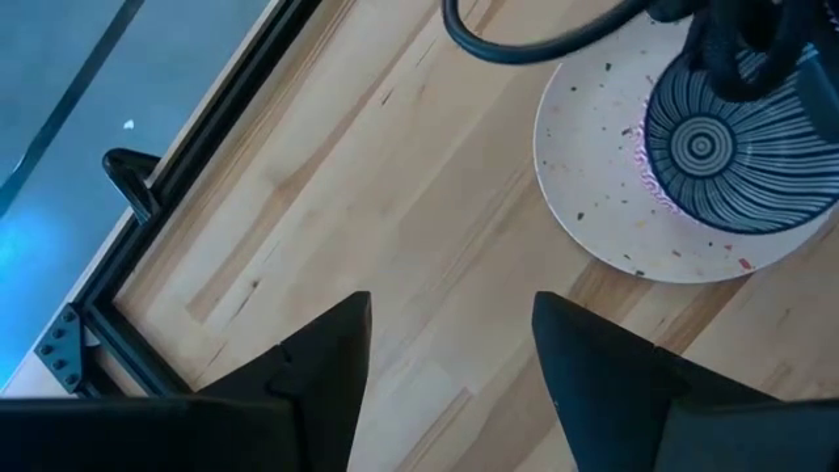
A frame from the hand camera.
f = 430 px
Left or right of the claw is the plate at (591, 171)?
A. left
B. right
B. right
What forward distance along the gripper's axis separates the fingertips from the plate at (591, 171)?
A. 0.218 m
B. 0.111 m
A. 0.218 m
